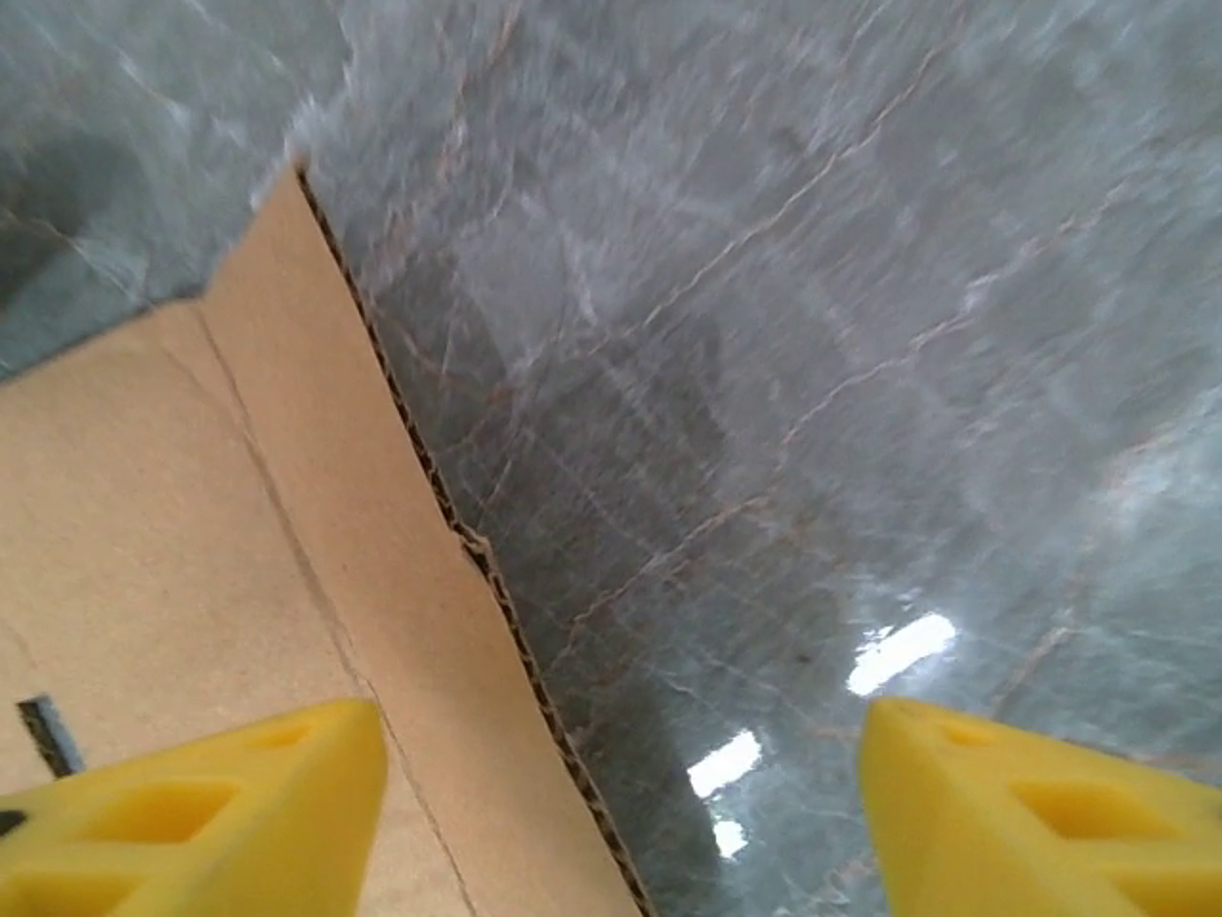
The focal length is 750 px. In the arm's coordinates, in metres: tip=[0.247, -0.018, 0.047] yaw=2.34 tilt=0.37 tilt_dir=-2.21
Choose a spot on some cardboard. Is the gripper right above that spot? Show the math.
Cardboard: at (231, 549)
Where the gripper would land: (633, 639)
Error right in the picture ≈ -0.070 m
Error up in the picture ≈ 0.016 m
Picture right, in the arm's axes = (cos(yaw), sin(yaw)) = (cos(2.34), sin(2.34)) = (-0.696, 0.718)
Picture up, in the arm's axes = (-sin(yaw), cos(yaw)) = (-0.718, -0.696)
Move = error right * picture right + error up * picture up = -0.070 * (-0.696, 0.718) + 0.016 * (-0.718, -0.696) = (0.037, -0.061) m
Target = tip + move = (0.247, -0.018) + (0.037, -0.061) = (0.284, -0.079) m
Length of the move = sqrt(0.037^2 + (-0.061)^2) = 0.071 m
Lined up (within 0.02 m)? 0.071 >= 0.02, so no
